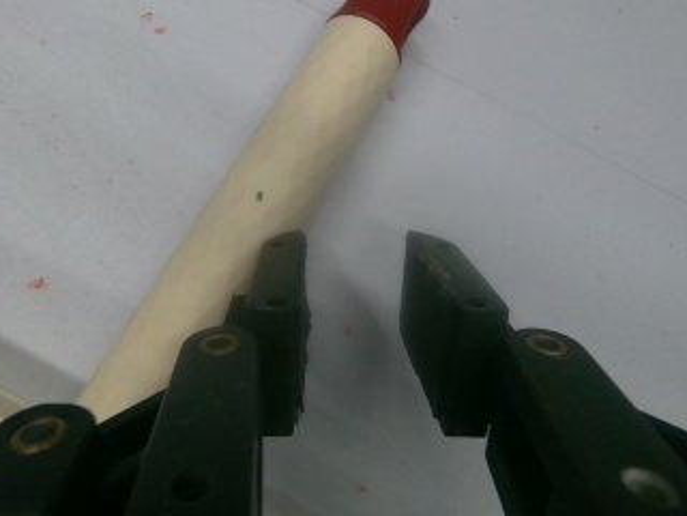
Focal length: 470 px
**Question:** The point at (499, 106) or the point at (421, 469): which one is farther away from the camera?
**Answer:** point at (499, 106)

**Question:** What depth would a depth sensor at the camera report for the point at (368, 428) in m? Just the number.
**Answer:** 0.111

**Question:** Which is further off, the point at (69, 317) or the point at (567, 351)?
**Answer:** point at (69, 317)

